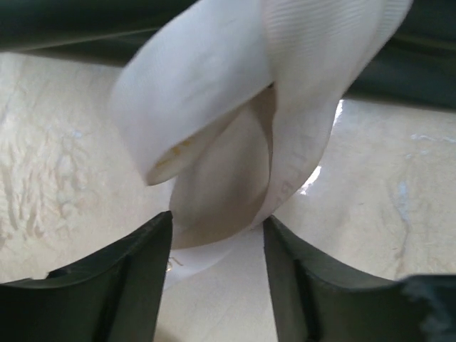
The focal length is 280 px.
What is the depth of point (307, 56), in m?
0.094
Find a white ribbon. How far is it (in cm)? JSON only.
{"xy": [200, 119], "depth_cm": 10.0}
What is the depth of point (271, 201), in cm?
14.7
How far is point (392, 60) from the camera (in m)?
0.123
